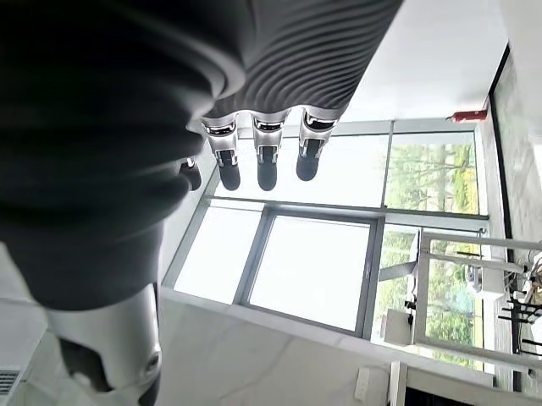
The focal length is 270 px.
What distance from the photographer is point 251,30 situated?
63 mm

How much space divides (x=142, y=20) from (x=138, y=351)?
0.085 m

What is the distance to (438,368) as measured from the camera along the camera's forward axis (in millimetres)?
1437

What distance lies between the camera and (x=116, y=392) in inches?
3.21

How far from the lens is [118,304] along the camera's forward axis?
7.4 cm

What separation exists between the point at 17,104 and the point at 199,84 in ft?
0.111

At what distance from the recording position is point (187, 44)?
0.053 m

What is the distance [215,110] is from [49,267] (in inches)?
2.75

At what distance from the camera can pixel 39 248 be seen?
6.1 cm

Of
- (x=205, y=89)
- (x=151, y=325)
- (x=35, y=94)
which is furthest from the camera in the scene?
(x=151, y=325)

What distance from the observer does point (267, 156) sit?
16.0 cm

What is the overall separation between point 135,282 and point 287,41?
7.7cm

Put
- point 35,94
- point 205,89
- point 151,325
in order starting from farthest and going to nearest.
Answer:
point 151,325, point 205,89, point 35,94

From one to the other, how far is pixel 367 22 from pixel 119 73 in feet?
0.205

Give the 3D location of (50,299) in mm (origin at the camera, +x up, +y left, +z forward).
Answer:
(-21, 53, 69)

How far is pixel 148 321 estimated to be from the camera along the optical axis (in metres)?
0.083

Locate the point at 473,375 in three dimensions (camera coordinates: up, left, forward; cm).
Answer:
(-82.4, -112.2, 137.7)

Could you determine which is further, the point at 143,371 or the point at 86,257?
the point at 143,371

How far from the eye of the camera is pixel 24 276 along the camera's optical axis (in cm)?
6.7

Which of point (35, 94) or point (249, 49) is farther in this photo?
point (249, 49)

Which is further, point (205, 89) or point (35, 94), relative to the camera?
point (205, 89)

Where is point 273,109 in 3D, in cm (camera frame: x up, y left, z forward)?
(3.9, -0.6, 9.7)

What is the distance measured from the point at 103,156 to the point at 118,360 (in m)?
0.060
